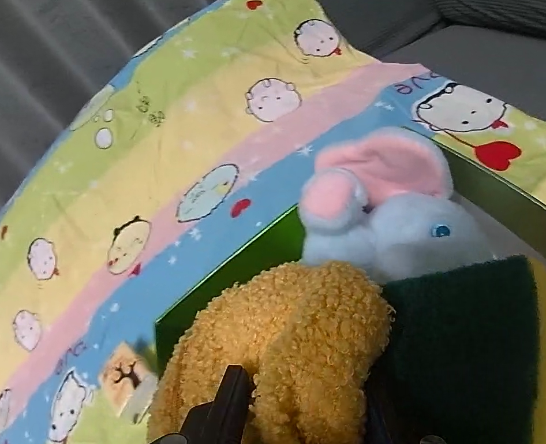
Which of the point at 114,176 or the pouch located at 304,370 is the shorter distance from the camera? pouch located at 304,370
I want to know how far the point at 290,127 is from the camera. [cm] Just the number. 45.4
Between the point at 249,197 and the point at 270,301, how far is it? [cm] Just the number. 26.8
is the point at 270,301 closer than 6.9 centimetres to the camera No.
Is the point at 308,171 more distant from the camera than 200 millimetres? Yes.
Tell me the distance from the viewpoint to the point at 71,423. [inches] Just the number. 12.4
